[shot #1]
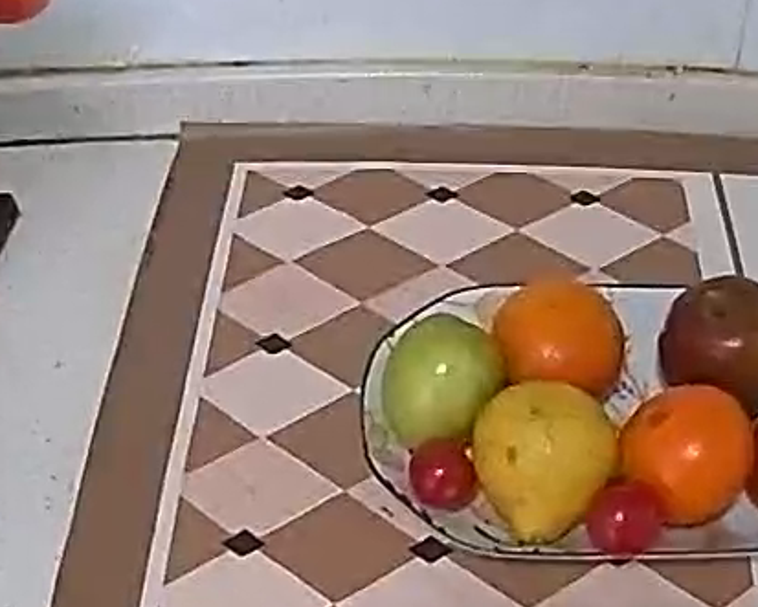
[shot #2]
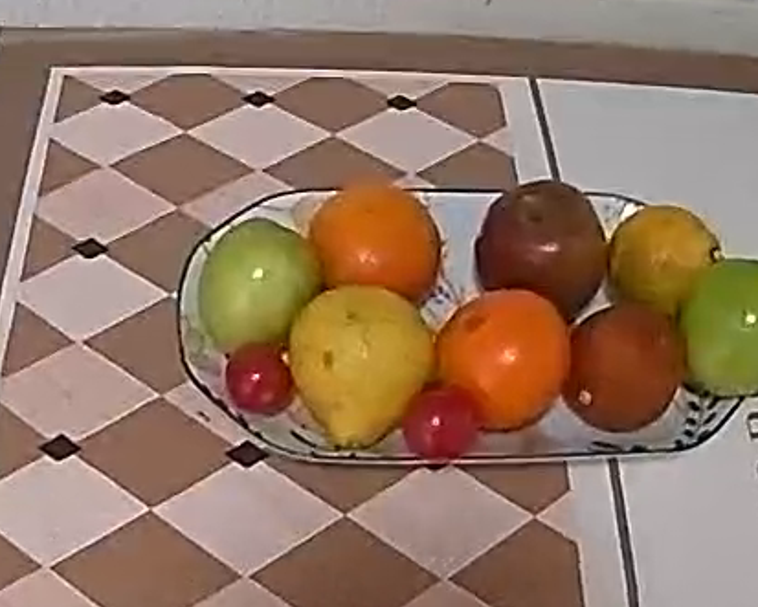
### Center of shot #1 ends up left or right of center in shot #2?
left

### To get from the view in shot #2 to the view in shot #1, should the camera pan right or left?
left

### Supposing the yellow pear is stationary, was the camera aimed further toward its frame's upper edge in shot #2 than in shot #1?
no

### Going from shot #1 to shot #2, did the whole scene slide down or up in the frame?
up

